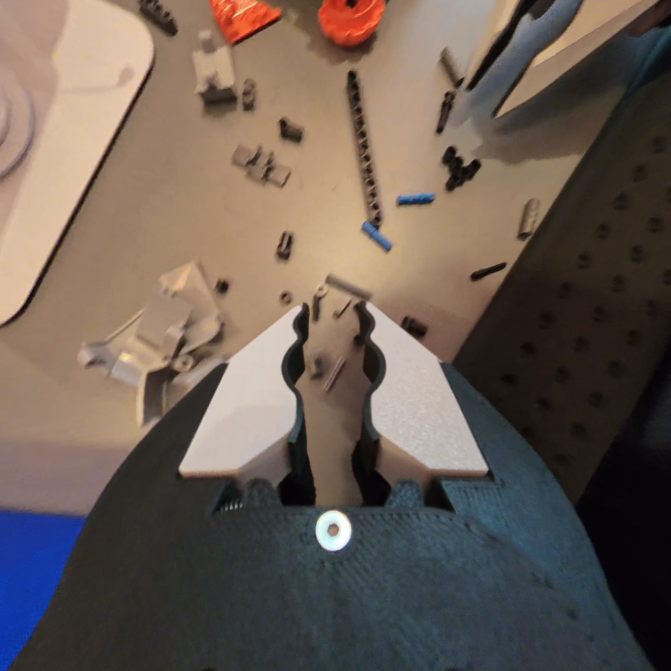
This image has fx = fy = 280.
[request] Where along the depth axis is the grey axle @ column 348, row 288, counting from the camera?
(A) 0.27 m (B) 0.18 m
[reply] (B)
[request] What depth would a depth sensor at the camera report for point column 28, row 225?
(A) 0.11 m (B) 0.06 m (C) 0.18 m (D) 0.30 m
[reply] (C)
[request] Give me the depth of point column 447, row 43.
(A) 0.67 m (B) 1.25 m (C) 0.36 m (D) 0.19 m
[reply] (D)
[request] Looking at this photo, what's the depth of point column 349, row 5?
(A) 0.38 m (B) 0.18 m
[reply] (B)
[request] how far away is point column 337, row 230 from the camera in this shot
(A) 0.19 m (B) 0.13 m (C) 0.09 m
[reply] (A)
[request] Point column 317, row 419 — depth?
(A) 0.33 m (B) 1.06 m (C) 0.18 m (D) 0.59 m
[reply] (C)
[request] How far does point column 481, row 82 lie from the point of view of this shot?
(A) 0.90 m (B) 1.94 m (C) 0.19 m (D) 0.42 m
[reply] (C)
